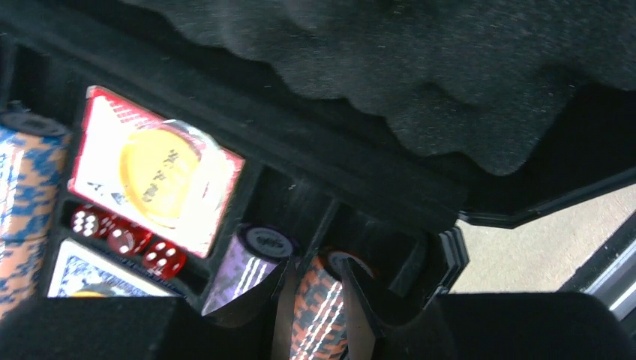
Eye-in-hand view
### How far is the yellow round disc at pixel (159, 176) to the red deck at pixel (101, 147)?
Approximately 4.2cm.

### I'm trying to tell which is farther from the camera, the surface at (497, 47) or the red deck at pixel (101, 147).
The red deck at pixel (101, 147).

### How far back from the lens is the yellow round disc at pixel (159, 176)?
Approximately 17.0cm.

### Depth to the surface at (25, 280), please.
Approximately 20.5cm.

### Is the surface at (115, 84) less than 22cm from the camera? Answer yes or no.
Yes.

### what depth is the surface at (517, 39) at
Approximately 8.5cm.

